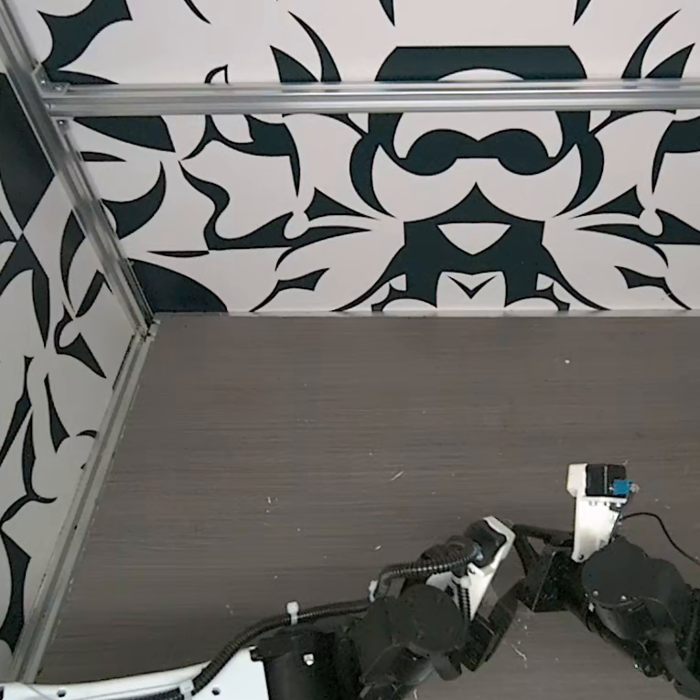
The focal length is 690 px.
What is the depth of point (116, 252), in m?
1.148
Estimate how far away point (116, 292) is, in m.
1.196
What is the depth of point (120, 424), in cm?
112.8
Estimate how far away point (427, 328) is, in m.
1.254
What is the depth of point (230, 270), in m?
1.207
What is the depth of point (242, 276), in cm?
121.6
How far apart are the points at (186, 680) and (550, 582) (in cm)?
31.2
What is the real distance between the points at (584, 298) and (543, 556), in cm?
73.6
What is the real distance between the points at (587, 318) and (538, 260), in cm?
15.6
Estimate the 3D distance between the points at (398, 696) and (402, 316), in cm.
79.6
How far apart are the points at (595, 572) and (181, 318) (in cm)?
95.7
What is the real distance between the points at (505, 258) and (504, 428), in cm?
29.7
